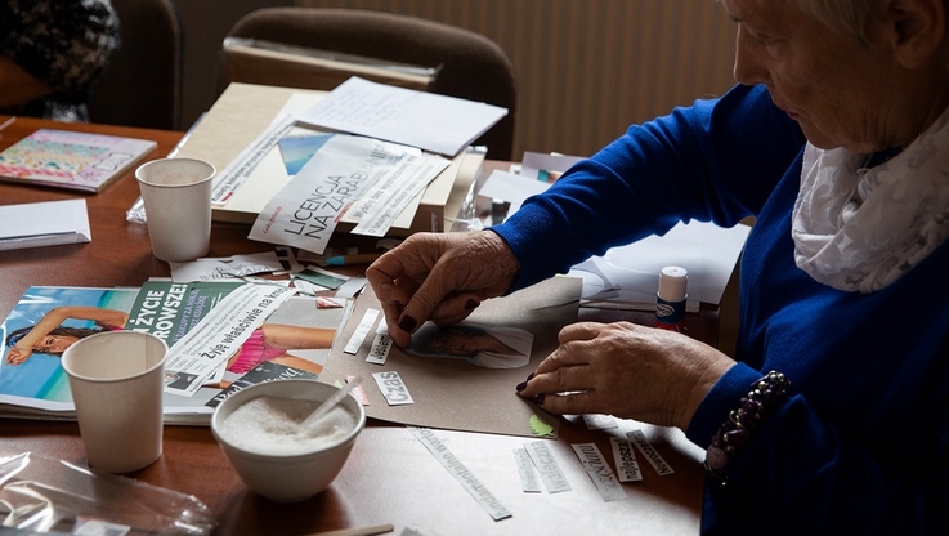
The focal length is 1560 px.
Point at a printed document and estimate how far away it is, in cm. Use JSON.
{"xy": [403, 116], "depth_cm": 177.0}
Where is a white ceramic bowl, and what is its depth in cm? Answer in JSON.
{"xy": [289, 467], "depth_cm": 111.4}
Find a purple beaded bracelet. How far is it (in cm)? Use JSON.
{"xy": [746, 420], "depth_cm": 119.2}
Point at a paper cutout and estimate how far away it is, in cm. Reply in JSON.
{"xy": [474, 344], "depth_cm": 137.5}
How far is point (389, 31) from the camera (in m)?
2.08
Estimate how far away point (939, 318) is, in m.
1.16
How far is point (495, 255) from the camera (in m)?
1.45
